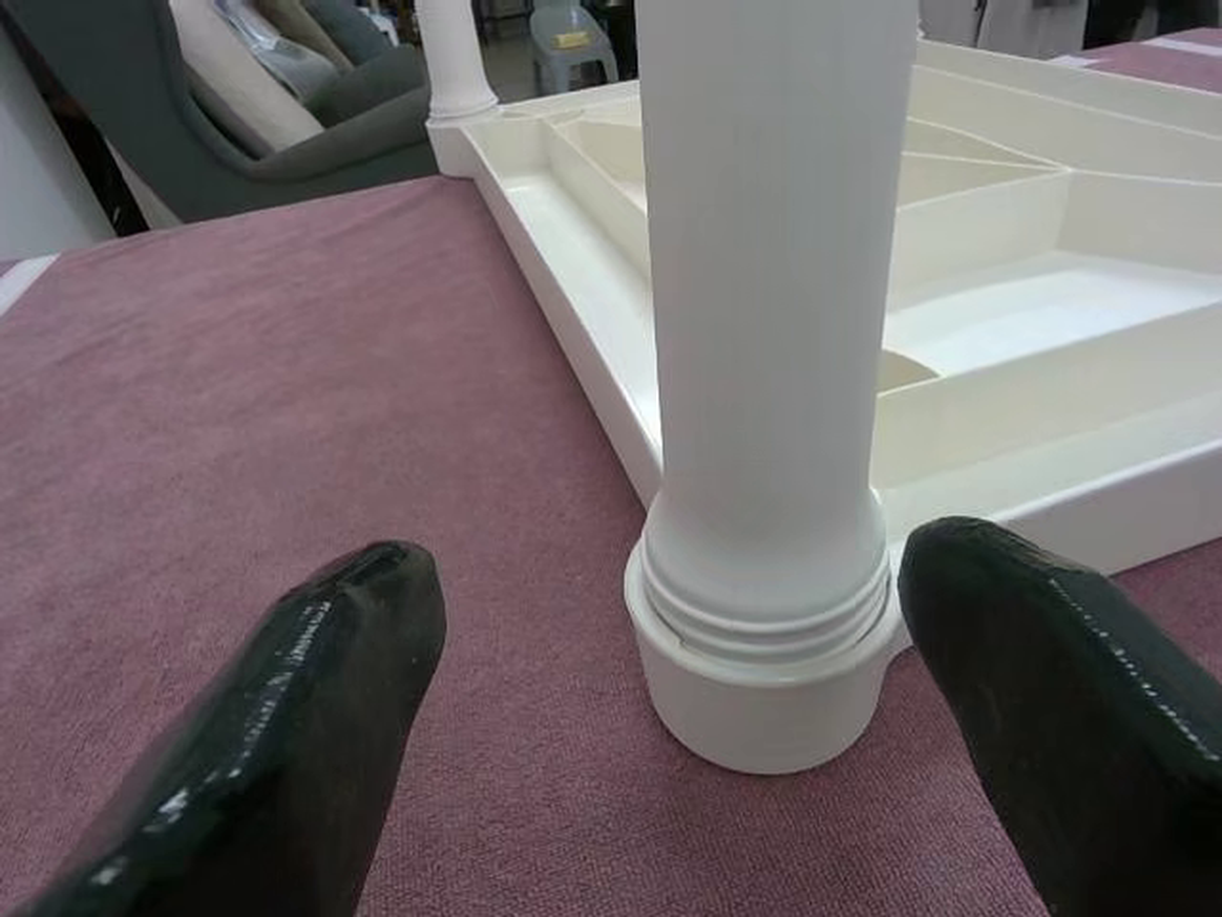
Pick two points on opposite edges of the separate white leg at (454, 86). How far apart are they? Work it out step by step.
Physical size ~ 3.9 cm
Edge pixels: (432, 89), (487, 84)
Apparent size = sqrt((487 - 432)**2 + (89 - 84)**2) = 55 px
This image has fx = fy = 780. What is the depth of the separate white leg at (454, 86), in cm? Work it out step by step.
Distance = focal length * physical size / apparent size = 780 * 3.9 / 55 = 55.3 cm
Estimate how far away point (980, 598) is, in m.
0.08
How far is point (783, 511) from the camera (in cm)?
13.7
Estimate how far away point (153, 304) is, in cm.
41.8
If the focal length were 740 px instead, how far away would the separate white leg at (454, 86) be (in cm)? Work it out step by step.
Distance = focal length * physical size / apparent size = 740 * 3.9 / 55 = 52.5 cm
